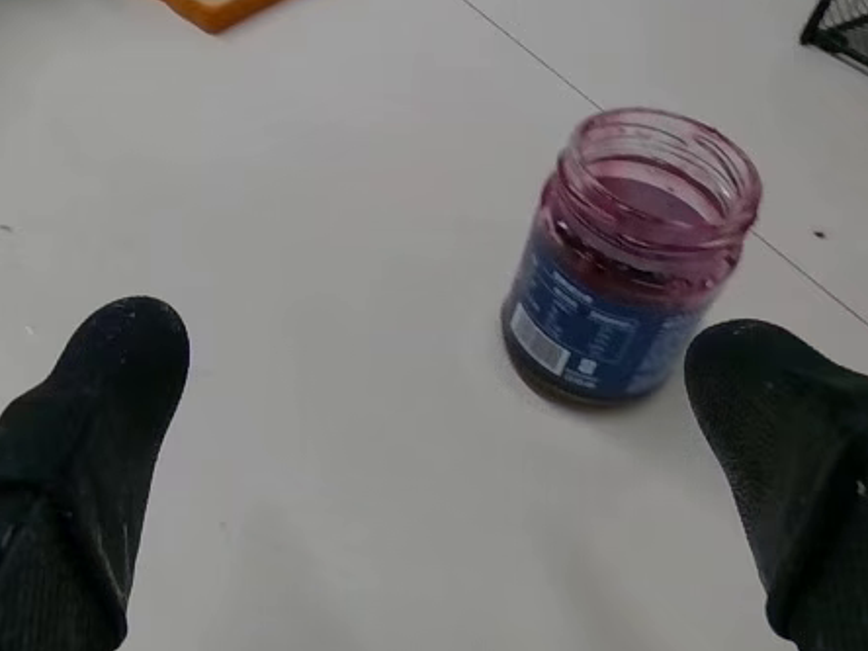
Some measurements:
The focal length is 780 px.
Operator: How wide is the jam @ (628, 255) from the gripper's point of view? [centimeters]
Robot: ~5.2 centimeters
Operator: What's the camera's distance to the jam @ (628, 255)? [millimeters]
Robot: ~194 millimeters
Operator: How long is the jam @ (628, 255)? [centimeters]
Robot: ~8.7 centimeters
